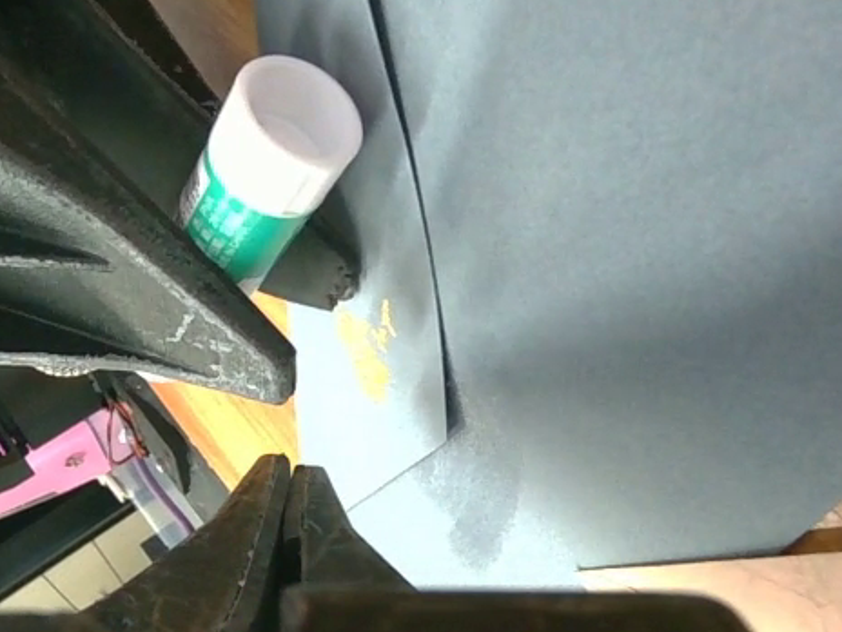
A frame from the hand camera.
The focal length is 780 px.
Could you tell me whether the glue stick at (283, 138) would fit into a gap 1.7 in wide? Yes
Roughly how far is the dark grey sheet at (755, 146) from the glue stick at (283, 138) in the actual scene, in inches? Around 2.2 in
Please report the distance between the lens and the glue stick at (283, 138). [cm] Around 10.5 cm
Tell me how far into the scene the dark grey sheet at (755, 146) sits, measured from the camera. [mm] Around 72 mm
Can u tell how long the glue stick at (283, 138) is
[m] Around 0.032 m
